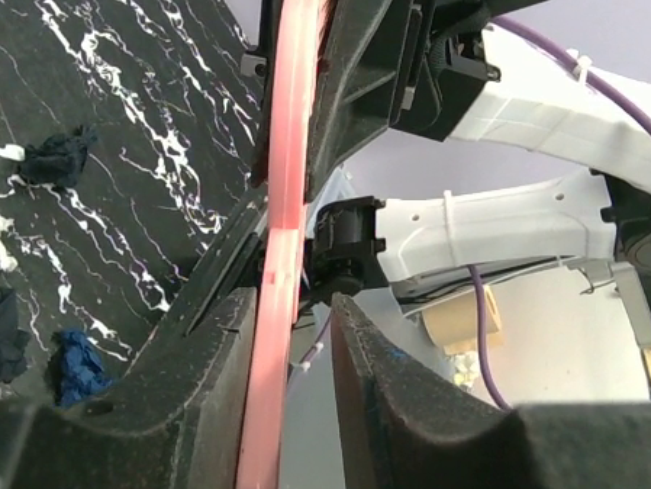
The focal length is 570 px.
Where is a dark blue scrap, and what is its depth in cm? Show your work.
Pixel: (86, 380)
Edges: (62, 368), (104, 367)
Apparent size = sqrt((104 - 62)^2 + (368 - 367)^2) = 42 px
Physical size ≈ 2.8 cm
Distance = focal length * physical size / apparent size = 570 * 2.8 / 42 = 38.0 cm
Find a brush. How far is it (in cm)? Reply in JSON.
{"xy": [308, 5], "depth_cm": 15.7}
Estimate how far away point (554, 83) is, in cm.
35.6
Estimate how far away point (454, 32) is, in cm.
31.0
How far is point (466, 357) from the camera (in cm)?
102.2
